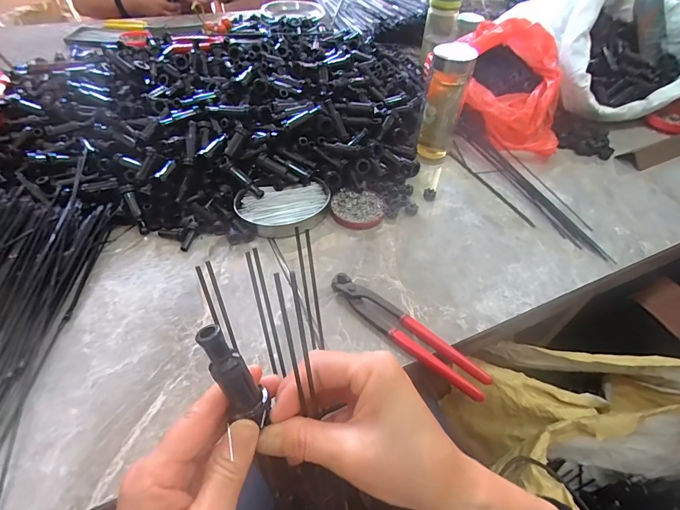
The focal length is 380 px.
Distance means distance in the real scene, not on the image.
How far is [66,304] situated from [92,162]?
0.718ft

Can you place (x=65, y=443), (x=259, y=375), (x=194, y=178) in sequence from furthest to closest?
(x=194, y=178) > (x=65, y=443) > (x=259, y=375)

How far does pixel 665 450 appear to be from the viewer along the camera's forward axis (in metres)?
0.552

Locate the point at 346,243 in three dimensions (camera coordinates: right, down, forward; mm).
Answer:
(9, -15, 513)

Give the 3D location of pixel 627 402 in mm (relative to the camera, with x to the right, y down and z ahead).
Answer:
(462, 236, 606)

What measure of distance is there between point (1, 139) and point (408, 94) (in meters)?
0.661

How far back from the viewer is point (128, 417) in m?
0.347

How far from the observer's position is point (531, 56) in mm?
762

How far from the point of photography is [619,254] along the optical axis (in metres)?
0.522

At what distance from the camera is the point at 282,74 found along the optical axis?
63.3 centimetres

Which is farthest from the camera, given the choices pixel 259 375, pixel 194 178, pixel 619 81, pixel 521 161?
pixel 619 81

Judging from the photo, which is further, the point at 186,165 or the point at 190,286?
the point at 186,165

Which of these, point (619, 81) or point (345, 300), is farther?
point (619, 81)

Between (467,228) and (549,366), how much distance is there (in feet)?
0.815

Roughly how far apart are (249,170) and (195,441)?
418 mm

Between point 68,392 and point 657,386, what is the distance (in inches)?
29.76

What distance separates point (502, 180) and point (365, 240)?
0.897 feet

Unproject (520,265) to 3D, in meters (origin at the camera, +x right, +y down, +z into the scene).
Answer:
(0.240, 0.014, 0.503)

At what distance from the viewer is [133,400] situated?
359 mm

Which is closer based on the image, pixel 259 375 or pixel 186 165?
pixel 259 375

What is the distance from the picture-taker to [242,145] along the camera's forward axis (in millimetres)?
547

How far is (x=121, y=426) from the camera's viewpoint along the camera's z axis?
1.117 ft

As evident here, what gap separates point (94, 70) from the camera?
0.658 metres
